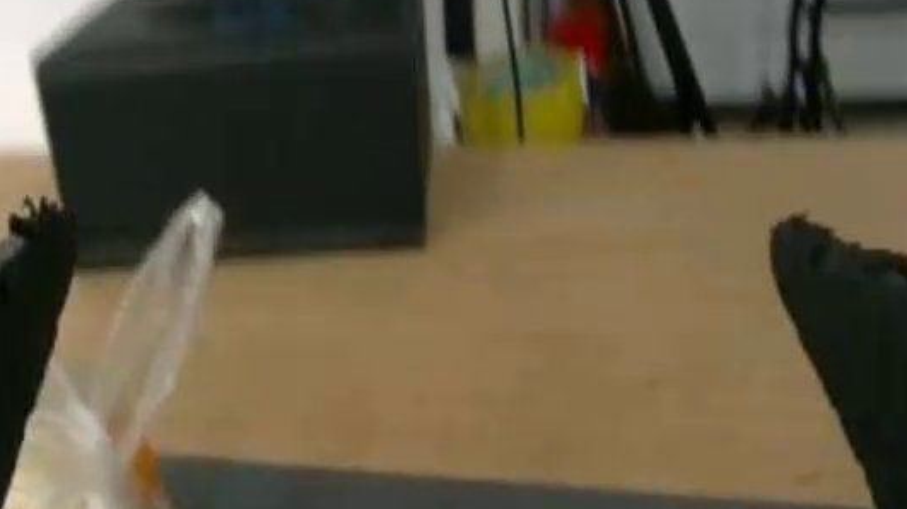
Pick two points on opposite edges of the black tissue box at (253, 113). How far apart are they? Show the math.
Actual span: about 19.2 cm
Opposite edges: (47, 128), (427, 102)
Apparent span = sqrt((427 - 47)^2 + (128 - 102)^2) = 381 px
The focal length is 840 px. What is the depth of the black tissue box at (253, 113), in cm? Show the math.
Distance = focal length * actual span / apparent span = 840 * 19.2 / 381 = 42.3 cm
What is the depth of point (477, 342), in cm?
36.6
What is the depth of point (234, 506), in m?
0.303
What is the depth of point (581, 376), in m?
0.341
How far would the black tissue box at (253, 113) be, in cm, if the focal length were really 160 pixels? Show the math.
Distance = focal length * actual span / apparent span = 160 * 19.2 / 381 = 8.1 cm
